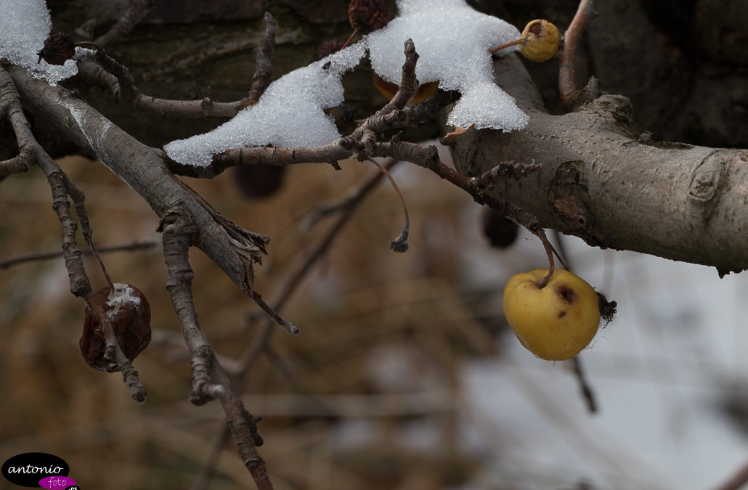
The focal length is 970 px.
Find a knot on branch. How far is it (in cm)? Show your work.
Location: (571, 197)
Endpoints: (566, 162), (576, 234)
Size in pixels = √((576 − 566)² + (234 − 162)²) = 73 px
Actual size ≈ 1.6 cm
Distance from the camera = focal length × actual size / size in pixels = 970 × 1.6 / 73 = 21.3 cm
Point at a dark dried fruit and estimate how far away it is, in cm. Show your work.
Location: (122, 322)
Endpoints: (94, 368), (135, 287)
Size in pixels = √((135 − 94)² + (368 − 287)²) = 91 px
Actual size ≈ 2.0 cm
Distance from the camera = focal length × actual size / size in pixels = 970 × 2.0 / 91 = 21.3 cm
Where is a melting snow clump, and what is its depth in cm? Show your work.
Location: (280, 112)
Endpoints: (181, 162), (364, 51)
Size in pixels = √((364 − 181)² + (162 − 51)²) = 214 px
Actual size ≈ 5.0 cm
Distance from the camera = focal length × actual size / size in pixels = 970 × 5.0 / 214 = 22.7 cm
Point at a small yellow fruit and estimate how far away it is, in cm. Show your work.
Location: (552, 313)
Endpoints: (504, 287), (593, 337)
Size in pixels = √((593 − 504)² + (337 − 287)²) = 102 px
Actual size ≈ 2.2 cm
Distance from the camera = focal length × actual size / size in pixels = 970 × 2.2 / 102 = 20.9 cm
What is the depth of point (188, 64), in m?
0.278
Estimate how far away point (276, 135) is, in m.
0.224
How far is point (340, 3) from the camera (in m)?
0.281
